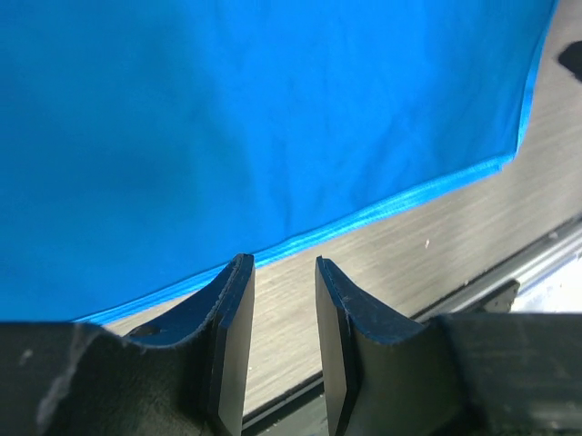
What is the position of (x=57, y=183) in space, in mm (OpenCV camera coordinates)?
(-102, -16, 154)

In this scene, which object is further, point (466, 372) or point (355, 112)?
point (355, 112)

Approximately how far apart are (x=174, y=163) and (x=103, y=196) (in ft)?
0.118

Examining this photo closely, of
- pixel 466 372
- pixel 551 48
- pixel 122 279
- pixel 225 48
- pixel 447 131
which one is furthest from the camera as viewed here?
pixel 551 48

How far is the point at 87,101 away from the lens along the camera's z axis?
146 millimetres

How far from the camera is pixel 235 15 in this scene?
0.160 m

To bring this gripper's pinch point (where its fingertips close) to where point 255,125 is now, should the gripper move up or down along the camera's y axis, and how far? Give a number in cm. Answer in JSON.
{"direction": "up", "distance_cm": 6.8}

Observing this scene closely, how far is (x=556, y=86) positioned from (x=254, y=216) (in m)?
0.314

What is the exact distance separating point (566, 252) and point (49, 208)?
0.676 m

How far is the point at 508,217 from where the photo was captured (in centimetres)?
40.0

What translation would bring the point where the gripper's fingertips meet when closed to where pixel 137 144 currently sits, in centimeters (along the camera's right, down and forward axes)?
(-6.8, -5.3, 1.4)

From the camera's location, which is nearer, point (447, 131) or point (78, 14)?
point (78, 14)

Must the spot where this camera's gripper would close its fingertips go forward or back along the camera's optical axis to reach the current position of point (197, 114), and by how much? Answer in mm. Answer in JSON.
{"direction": "forward", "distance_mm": 22}

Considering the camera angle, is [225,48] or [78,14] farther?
[225,48]

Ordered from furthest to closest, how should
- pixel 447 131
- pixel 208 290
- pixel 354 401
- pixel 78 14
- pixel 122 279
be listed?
pixel 447 131 → pixel 122 279 → pixel 78 14 → pixel 208 290 → pixel 354 401

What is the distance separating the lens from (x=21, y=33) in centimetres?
12.7

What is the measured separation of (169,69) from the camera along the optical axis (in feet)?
0.512

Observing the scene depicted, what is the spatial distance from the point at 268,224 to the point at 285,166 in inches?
1.51

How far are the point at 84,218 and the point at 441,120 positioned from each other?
0.793 ft

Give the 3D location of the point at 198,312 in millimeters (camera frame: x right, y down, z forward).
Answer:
(-23, 22, 87)

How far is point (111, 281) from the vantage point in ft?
0.612

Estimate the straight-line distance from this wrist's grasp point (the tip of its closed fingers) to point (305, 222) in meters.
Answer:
0.092

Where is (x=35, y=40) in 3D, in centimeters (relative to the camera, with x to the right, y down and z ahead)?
(-9.4, -6.6, 12.9)

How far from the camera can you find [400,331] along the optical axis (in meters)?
0.072

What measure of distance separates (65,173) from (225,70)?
0.085 meters

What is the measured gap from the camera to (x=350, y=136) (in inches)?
8.90

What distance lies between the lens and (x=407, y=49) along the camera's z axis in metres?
0.218
